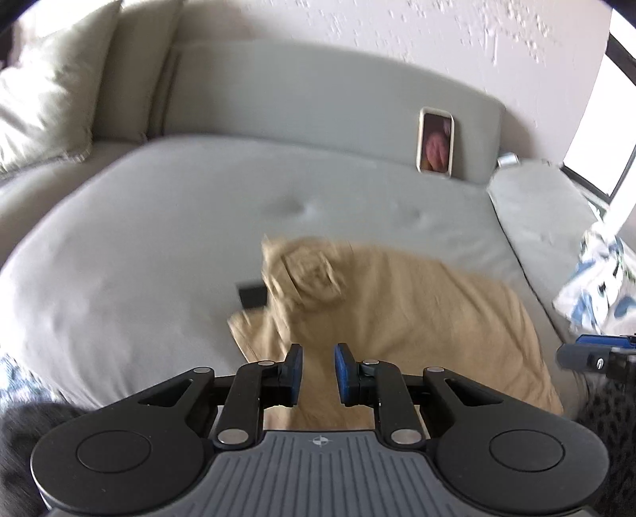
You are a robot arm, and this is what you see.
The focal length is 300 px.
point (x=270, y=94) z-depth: 62.0 cm
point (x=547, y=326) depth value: 32.8 cm
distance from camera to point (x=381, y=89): 59.4 cm
